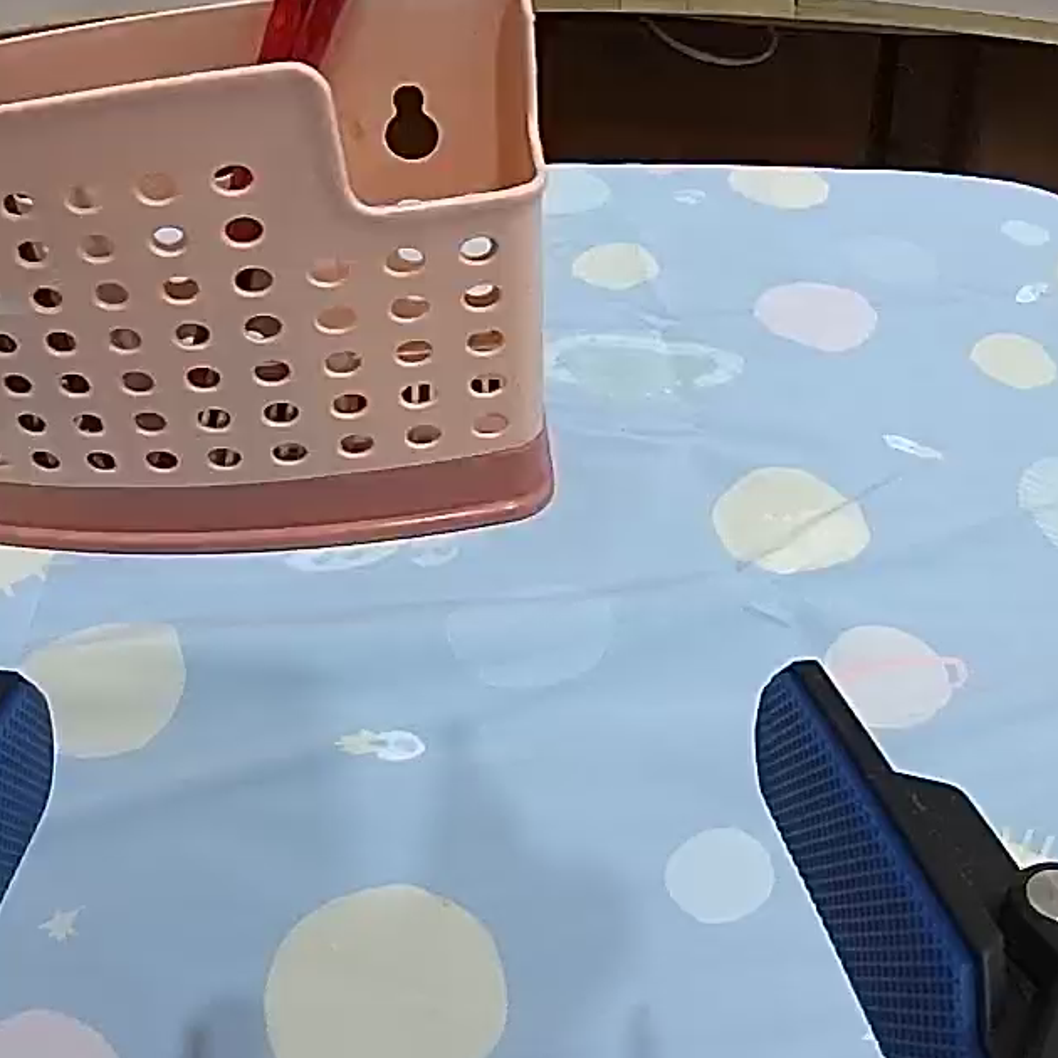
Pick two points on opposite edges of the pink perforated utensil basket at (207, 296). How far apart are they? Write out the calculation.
Actual size ≈ 16.0 cm
Edge pixels: (176, 12), (241, 550)
Size in pixels = √((241 − 176)² + (550 − 12)²) = 542 px
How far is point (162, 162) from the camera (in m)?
0.236
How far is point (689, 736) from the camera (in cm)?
24.3
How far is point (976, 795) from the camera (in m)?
0.216
